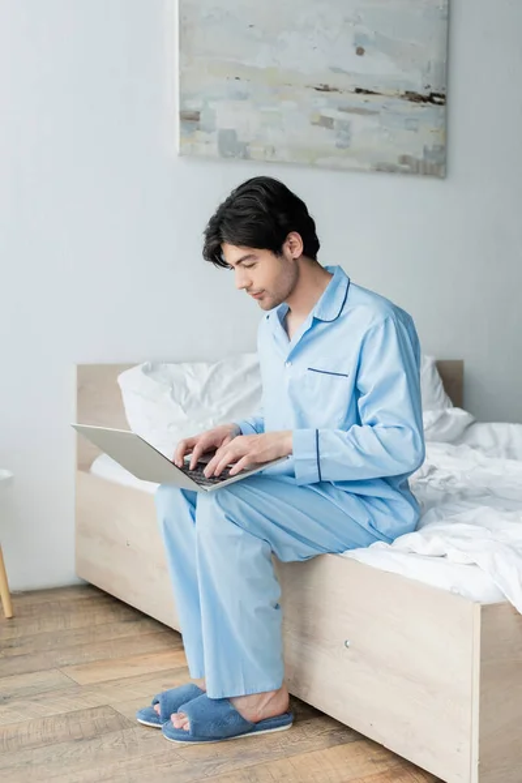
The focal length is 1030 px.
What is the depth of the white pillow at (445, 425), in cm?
315.4
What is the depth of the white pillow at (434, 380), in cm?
338.5
